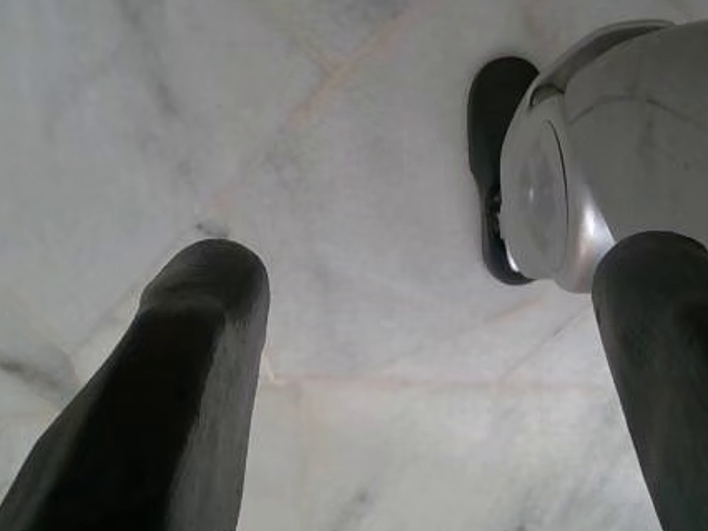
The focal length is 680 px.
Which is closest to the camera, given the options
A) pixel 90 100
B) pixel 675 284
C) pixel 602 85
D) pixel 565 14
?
pixel 675 284

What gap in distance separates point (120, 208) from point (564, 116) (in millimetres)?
482

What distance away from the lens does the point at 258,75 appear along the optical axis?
57.9 cm

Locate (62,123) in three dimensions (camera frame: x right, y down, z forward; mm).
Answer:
(-258, -127, 609)

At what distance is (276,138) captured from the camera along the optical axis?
591mm

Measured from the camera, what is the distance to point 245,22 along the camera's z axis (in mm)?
570

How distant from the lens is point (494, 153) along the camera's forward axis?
55.8 centimetres

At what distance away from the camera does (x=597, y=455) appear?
0.628 m

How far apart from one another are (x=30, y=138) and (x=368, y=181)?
0.305m

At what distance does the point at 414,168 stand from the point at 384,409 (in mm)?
226

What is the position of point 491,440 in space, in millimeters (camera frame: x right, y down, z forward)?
(128, 163, 636)

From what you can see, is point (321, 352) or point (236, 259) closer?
point (236, 259)

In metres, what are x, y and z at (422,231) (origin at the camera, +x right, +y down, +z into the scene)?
(0.061, -0.030, 0.596)

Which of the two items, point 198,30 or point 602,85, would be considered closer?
point 602,85

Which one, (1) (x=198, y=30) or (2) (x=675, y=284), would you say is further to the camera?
(1) (x=198, y=30)

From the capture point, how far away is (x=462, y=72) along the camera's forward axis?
1.830ft

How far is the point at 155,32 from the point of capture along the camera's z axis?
1.905 feet

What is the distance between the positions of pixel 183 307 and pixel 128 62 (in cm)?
56.8

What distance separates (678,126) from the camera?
0.473 ft

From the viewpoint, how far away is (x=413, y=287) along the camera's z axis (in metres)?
0.610

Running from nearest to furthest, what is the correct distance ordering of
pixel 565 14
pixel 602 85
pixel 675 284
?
pixel 675 284, pixel 602 85, pixel 565 14

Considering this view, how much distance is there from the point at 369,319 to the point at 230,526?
53.8 cm

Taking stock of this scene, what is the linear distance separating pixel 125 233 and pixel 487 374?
35.5 cm
